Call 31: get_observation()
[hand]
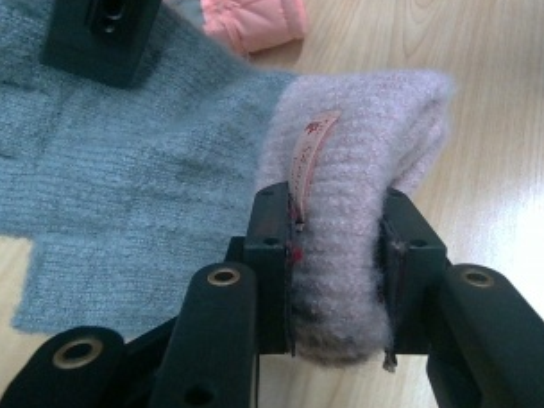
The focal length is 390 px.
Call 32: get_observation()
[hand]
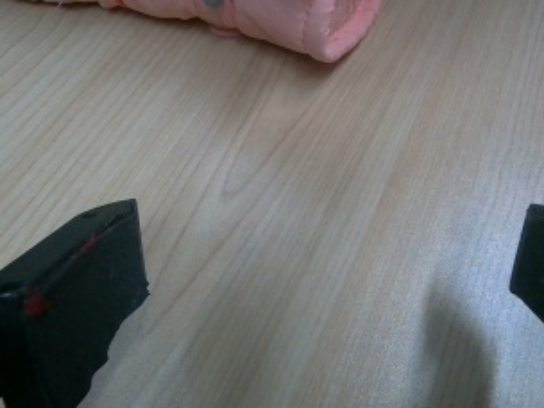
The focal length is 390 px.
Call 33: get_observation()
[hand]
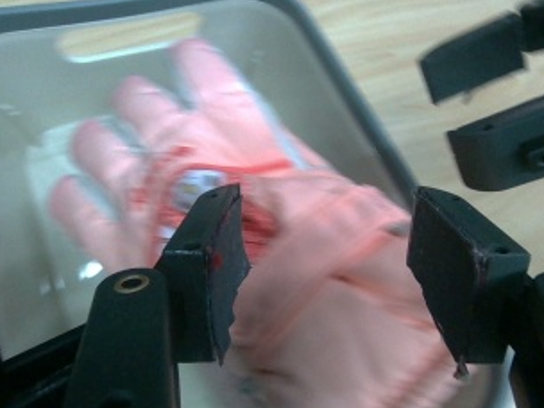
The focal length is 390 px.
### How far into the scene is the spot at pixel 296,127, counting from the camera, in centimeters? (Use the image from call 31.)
11.4 cm

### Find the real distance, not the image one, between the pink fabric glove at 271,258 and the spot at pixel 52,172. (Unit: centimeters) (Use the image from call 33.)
19.5 cm

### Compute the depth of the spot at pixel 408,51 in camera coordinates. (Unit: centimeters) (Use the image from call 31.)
24.6 cm

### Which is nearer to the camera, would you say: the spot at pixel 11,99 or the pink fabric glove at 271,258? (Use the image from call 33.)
the pink fabric glove at 271,258

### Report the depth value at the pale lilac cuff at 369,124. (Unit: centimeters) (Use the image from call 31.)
9.7 cm

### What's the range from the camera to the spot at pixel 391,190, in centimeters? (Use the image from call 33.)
19.8 cm

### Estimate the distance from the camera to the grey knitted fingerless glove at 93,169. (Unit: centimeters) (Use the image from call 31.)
10.7 cm

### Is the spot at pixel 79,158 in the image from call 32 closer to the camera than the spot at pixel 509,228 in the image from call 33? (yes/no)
yes

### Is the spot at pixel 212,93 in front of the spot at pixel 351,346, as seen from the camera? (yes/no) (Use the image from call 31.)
no

